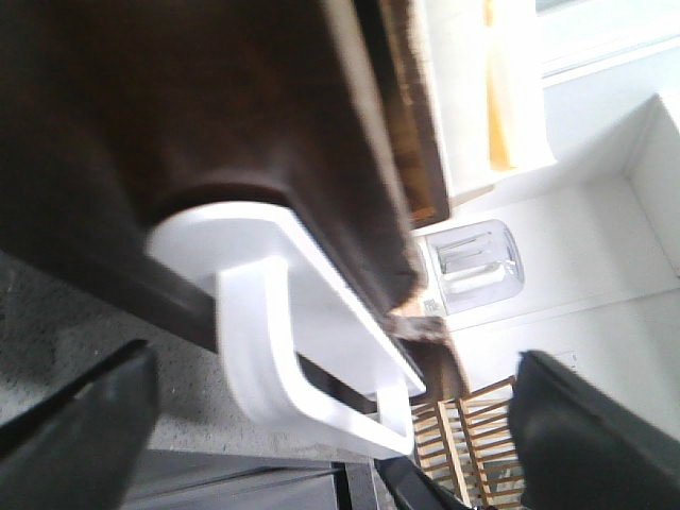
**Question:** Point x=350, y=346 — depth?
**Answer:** roughly 7.4 in

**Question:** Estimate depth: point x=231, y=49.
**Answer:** roughly 3.1 in

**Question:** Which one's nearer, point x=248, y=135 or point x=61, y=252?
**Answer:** point x=248, y=135

